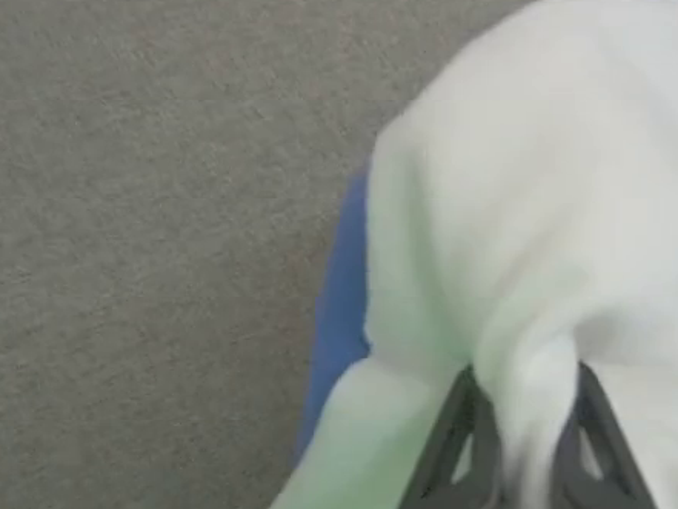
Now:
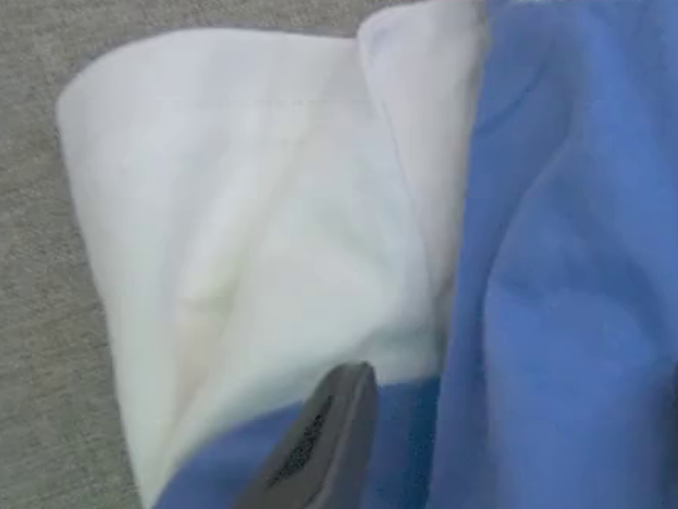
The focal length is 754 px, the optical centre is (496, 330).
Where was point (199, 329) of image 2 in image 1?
out of view
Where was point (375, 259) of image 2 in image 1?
out of view
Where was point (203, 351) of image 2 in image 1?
out of view
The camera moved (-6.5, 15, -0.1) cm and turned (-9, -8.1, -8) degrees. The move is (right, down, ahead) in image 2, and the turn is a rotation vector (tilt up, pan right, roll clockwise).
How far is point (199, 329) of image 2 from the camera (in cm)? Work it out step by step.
Same point in image 1: out of view, so can't triangulate
Depth: about 12.0 cm
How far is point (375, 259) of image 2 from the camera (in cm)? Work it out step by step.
Same point in image 1: out of view, so can't triangulate
Depth: about 12.2 cm
